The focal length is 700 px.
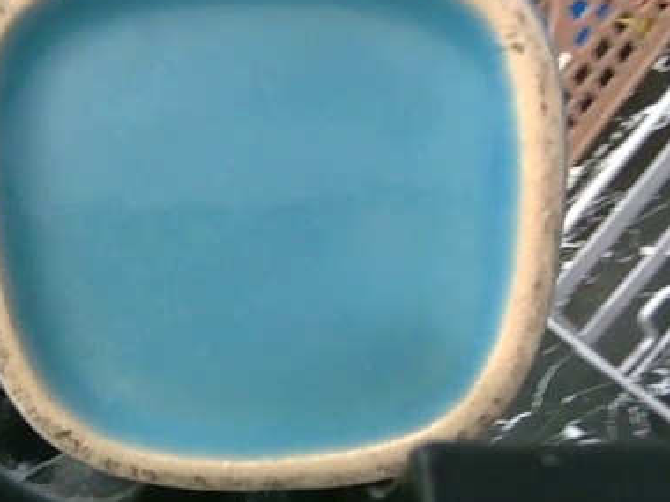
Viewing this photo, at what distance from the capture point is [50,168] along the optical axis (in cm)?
6.4

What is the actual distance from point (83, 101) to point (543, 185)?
4.3 cm

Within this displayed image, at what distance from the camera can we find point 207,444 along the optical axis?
0.07 meters

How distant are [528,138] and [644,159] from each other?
1.397 feet

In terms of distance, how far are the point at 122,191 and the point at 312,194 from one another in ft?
0.06

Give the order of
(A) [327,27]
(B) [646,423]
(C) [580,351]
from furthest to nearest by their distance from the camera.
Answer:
(C) [580,351], (B) [646,423], (A) [327,27]

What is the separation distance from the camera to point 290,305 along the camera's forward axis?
0.07 m

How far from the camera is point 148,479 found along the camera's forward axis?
67 mm

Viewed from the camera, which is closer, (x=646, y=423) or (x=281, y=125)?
(x=281, y=125)

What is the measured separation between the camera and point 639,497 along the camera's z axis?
0.03m

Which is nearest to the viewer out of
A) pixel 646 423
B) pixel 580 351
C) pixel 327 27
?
pixel 327 27

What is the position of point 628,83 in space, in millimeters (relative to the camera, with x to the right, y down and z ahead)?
(197, -113, 470)

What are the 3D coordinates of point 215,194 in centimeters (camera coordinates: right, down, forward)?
(-1.1, -0.5, 6.5)

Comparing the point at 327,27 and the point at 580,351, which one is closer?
the point at 327,27

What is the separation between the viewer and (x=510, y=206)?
6.5cm

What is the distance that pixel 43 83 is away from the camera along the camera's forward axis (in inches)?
2.42

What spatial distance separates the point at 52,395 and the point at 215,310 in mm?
19

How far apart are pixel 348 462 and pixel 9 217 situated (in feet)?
0.14

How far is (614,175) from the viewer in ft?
1.49

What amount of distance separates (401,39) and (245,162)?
1.8 cm

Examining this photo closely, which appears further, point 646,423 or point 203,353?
point 646,423

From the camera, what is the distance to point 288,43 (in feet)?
0.20

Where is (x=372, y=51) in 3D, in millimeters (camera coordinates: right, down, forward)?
(3, -17, 61)
